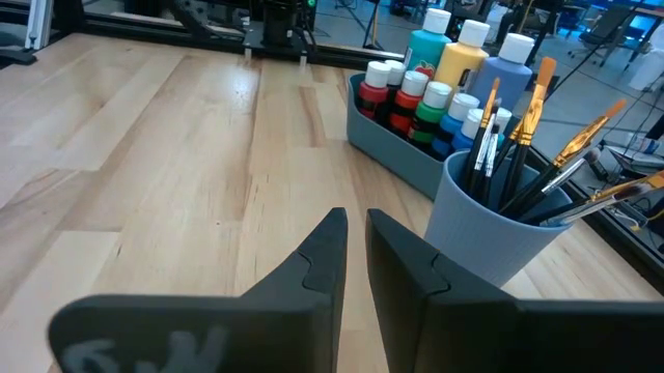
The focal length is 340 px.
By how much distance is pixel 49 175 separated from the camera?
30.1 cm

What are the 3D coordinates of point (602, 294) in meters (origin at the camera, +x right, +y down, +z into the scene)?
(0.248, 0.097, 0.301)

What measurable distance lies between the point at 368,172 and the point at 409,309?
0.333 m

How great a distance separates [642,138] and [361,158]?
3.416 m

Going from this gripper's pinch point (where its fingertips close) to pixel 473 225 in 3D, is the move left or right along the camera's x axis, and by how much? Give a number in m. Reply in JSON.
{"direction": "right", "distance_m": 0.078}

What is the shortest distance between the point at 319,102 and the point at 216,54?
0.249 m

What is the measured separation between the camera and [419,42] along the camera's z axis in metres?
0.395

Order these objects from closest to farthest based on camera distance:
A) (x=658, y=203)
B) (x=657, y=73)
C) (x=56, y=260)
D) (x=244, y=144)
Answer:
(x=56, y=260)
(x=244, y=144)
(x=658, y=203)
(x=657, y=73)

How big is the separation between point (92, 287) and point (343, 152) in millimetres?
288

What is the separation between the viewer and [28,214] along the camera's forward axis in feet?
0.861

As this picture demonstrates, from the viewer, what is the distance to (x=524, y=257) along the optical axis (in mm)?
208

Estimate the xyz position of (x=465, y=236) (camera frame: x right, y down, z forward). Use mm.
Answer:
(87, 31, 214)

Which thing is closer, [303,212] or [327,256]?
[327,256]

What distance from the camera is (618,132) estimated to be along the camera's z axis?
2.993 meters

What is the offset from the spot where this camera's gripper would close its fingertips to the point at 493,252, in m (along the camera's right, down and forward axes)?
(0.092, 0.021, 0.099)

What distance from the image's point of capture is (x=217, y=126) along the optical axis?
16.51 inches

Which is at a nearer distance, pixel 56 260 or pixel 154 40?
pixel 56 260

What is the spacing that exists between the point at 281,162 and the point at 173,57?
0.360 m

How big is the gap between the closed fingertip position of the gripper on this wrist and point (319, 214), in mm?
213

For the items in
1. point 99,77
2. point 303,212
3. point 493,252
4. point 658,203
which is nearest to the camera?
point 493,252

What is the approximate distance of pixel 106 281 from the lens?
0.753 ft

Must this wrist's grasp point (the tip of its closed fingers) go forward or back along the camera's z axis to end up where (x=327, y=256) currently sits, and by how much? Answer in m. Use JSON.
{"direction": "back", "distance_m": 0.037}

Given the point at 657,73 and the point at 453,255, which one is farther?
the point at 657,73

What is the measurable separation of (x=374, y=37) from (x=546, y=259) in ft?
3.873

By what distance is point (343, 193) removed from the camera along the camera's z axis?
1.164 feet

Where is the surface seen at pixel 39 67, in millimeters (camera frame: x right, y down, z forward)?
(-404, -169, 465)

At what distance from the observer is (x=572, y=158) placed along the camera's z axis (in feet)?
0.666
